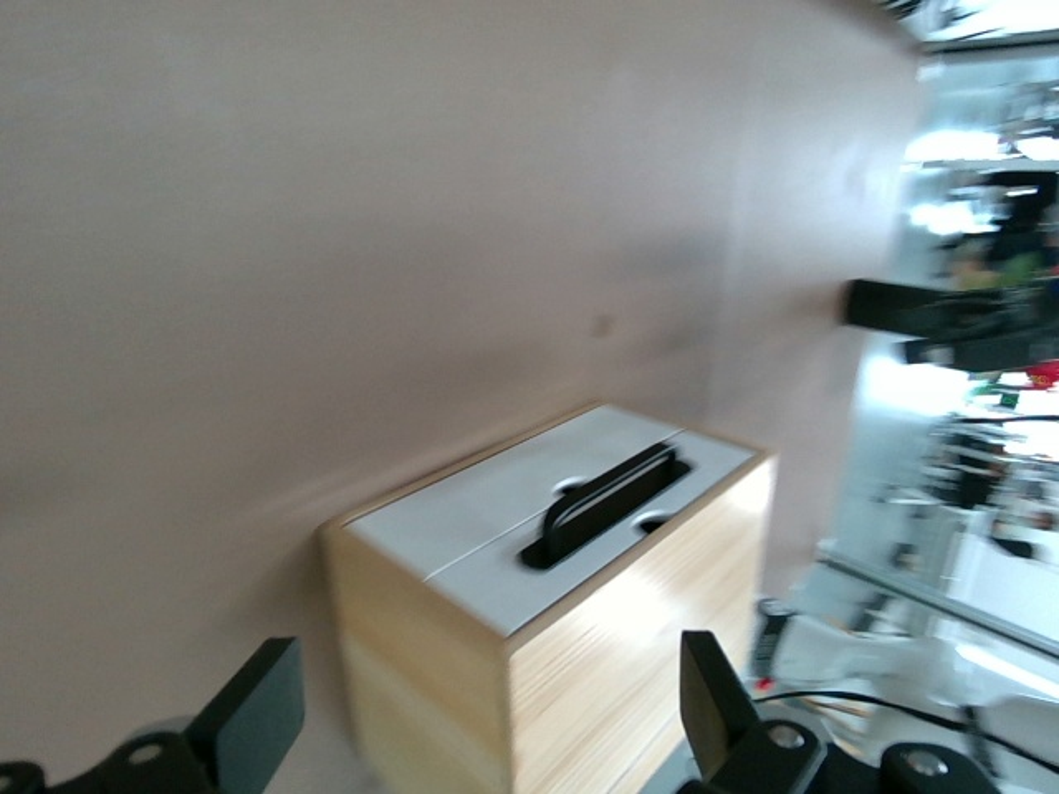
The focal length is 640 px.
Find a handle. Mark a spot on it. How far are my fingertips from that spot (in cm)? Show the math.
Where the fingertips would meet: pixel (494, 646), depth ~ 16.4 cm
Handle: pixel (608, 497), depth ~ 49.3 cm
Forward = object depth - fingertip depth = 49.3 - 16.4 = 32.9 cm
Right of the fingertips ~ 6.6 cm
Down from the fingertips ~ 0.9 cm
Total distance = sqrt(forward**2 + right**2 + down**2) = sqrt(32.9**2 + 6.6**2 + 0.9**2) = 33.6 cm
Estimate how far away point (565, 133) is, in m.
0.58
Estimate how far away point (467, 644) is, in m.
0.40
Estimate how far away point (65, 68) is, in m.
0.32
